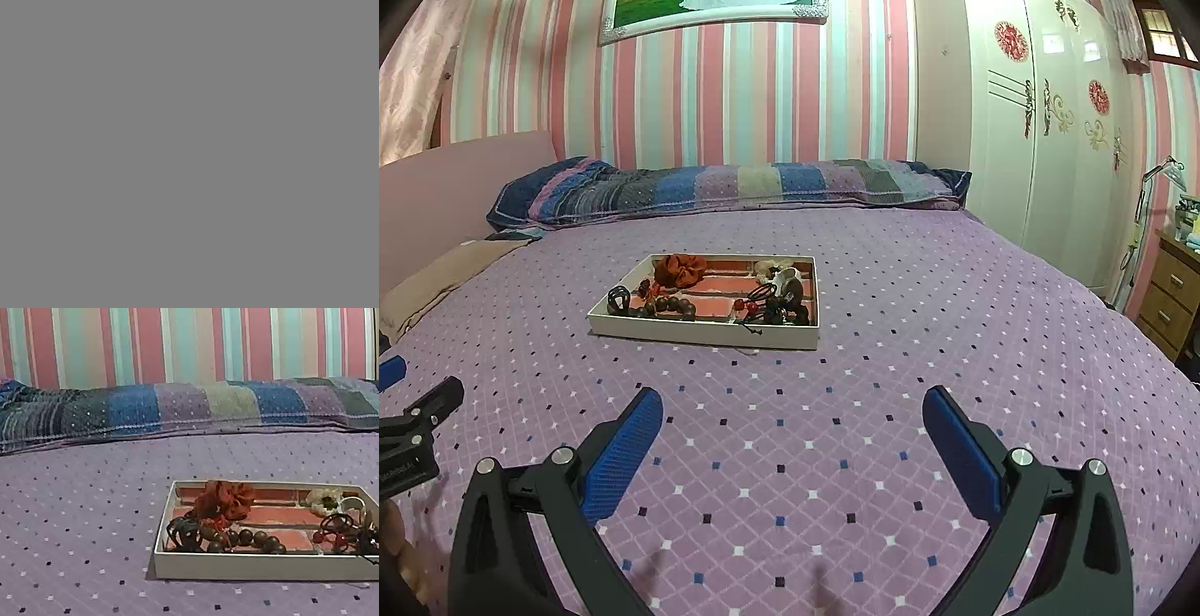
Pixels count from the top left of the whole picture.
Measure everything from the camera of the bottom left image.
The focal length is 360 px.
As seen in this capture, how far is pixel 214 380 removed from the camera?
1.795 metres

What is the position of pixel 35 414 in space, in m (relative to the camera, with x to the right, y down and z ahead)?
(-0.529, -0.186, 1.197)

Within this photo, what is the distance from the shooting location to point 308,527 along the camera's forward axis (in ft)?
1.694

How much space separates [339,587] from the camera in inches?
14.57

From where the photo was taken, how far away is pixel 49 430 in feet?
3.785

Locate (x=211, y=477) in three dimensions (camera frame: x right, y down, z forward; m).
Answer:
(0.045, 0.031, 0.732)

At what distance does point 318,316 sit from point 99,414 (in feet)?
4.167

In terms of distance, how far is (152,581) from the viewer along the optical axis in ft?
1.295

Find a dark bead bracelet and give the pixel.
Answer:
(242, 539)

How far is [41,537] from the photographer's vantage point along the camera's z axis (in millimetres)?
520

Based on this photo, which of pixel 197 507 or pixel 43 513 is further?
pixel 43 513

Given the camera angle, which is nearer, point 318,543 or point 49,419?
point 318,543

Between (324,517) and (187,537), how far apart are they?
0.246 m

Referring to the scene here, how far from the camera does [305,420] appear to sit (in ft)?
3.942

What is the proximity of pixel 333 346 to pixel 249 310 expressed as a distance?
0.467m

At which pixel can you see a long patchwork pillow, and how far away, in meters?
[156, 410], 1.180 meters

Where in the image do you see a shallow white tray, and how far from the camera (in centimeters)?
(287, 567), 38.3 centimeters

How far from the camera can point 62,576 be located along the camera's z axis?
1.341 feet

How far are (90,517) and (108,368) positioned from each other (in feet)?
4.348

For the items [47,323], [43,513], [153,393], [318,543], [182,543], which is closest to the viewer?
[182,543]

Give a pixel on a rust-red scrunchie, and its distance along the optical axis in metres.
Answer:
(224,500), 0.536 metres
